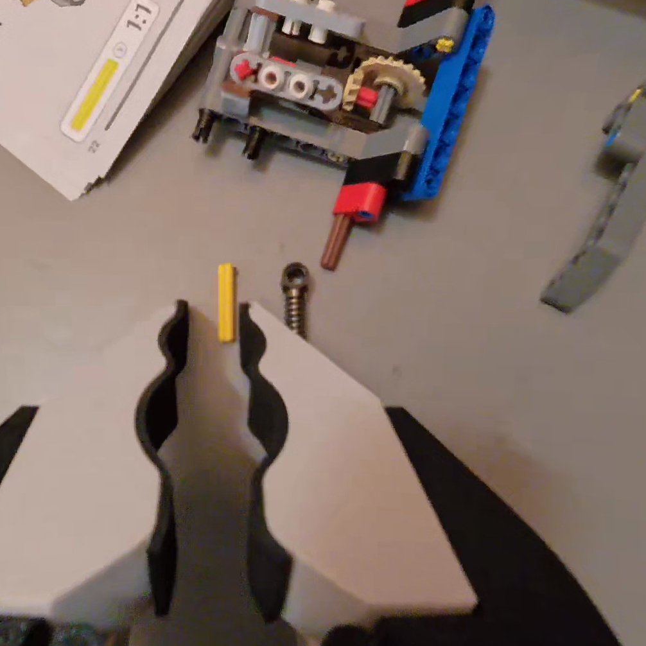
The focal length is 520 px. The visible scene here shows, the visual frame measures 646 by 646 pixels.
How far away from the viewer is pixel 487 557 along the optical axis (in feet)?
0.243

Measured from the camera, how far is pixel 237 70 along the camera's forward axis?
0.474 ft

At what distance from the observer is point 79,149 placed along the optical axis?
153 millimetres

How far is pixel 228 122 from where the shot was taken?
158 mm

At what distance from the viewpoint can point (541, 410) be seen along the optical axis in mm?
160

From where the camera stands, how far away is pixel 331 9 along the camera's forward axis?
0.153 metres

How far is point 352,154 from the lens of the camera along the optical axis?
0.160 metres
